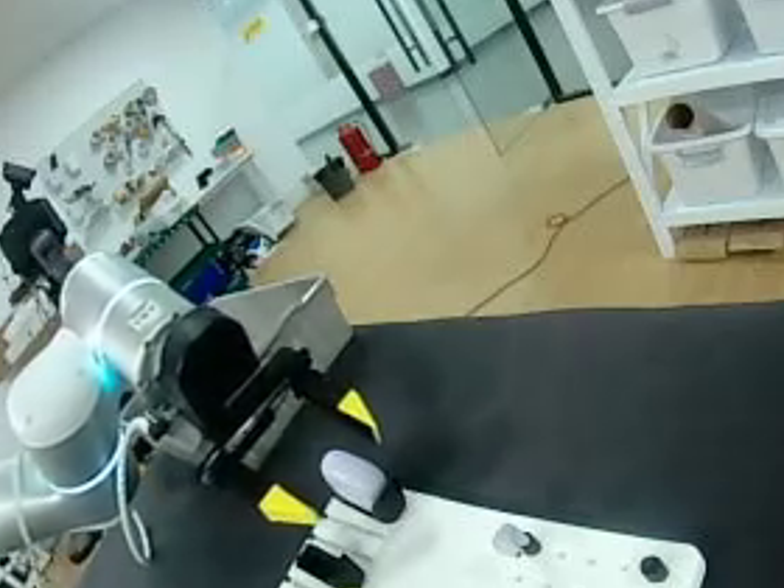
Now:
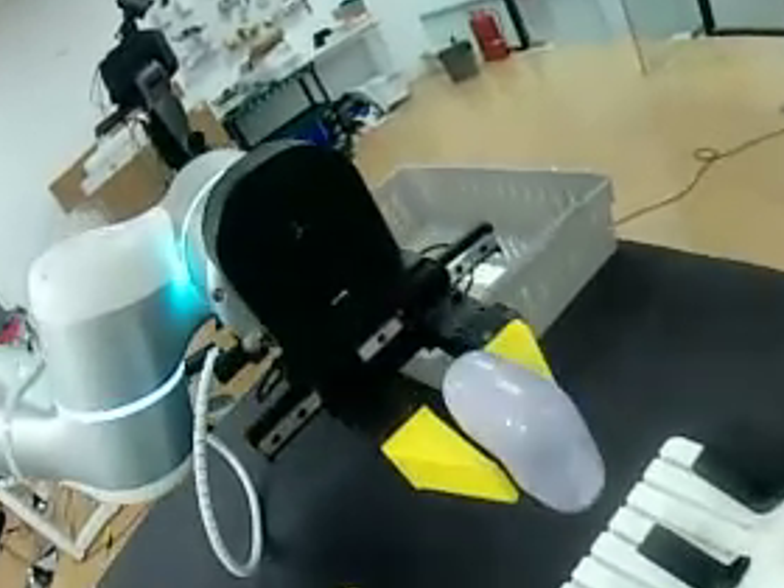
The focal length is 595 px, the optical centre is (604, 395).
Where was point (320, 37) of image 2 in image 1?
[203, 178]
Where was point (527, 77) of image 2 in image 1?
[399, 180]
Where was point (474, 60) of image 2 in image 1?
[349, 174]
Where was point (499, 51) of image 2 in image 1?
[371, 161]
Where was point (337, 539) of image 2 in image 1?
out of view
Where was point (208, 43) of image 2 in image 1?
[99, 200]
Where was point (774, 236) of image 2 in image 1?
[623, 282]
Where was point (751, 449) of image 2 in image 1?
[406, 471]
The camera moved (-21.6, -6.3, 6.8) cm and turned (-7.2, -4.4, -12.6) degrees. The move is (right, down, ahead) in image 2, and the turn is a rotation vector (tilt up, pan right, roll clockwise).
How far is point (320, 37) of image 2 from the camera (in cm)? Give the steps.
Same point in image 1: (203, 178)
Lens distortion: too large to triangulate
Estimated depth ≈ 335.8 cm
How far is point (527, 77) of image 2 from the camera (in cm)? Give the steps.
Same point in image 1: (399, 180)
Lens distortion: too large to triangulate
Estimated depth ≈ 339.2 cm
